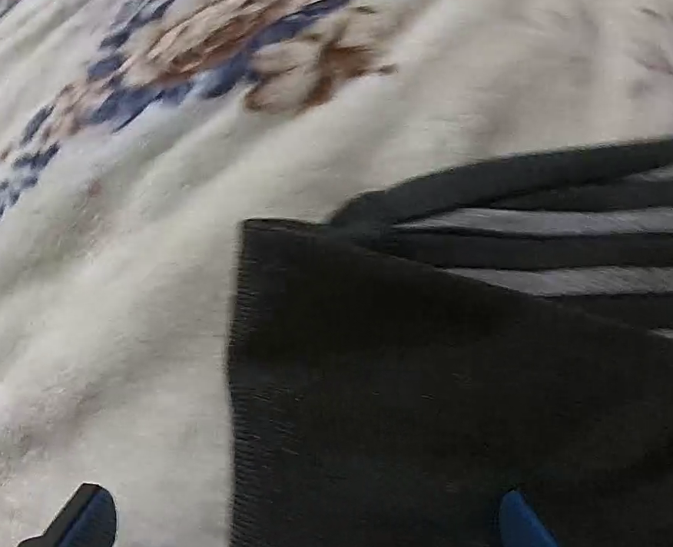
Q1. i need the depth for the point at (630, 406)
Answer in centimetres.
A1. Close to 9.8 cm.

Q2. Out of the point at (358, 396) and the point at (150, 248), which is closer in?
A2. I'd say the point at (358, 396).

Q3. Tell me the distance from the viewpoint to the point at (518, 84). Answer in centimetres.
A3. Depth: 15.5 cm.

